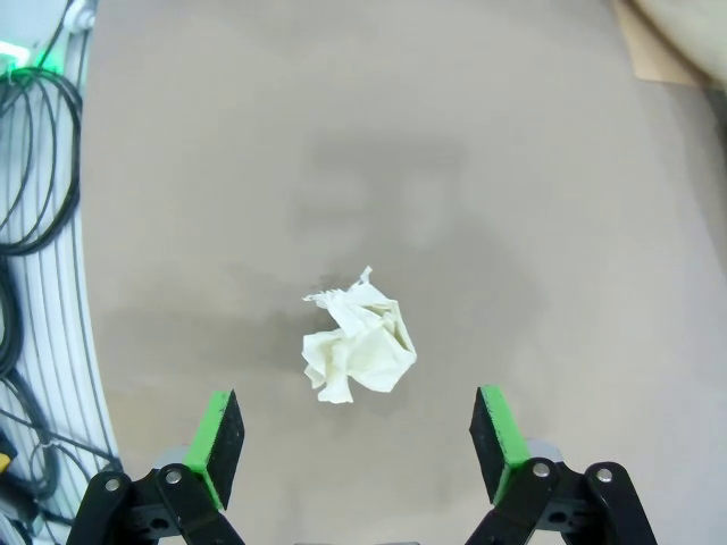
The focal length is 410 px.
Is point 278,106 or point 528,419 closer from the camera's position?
point 278,106

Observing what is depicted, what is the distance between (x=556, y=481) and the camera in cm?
8.1

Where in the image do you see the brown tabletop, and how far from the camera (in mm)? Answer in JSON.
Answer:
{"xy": [511, 170], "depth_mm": 205}

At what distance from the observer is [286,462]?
0.23 m

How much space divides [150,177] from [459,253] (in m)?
0.18

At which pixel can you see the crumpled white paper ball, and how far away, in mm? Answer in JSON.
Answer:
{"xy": [354, 351], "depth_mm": 204}

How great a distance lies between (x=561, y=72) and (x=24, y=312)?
56.9cm

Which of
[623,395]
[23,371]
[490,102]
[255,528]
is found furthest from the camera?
[23,371]

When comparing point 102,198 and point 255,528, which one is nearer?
point 102,198

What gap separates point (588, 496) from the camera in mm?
78

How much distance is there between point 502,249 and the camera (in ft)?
0.69

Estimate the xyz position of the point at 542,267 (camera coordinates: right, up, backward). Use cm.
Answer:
(9.8, 0.8, -21.2)

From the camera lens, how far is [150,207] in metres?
0.21

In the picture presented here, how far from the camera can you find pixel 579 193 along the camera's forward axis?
206mm

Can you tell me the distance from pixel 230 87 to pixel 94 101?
0.10 m

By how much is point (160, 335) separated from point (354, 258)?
0.12m

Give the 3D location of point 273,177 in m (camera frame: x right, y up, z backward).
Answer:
(-0.047, 0.055, -0.209)

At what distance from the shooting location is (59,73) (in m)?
0.32

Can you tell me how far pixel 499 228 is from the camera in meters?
0.21
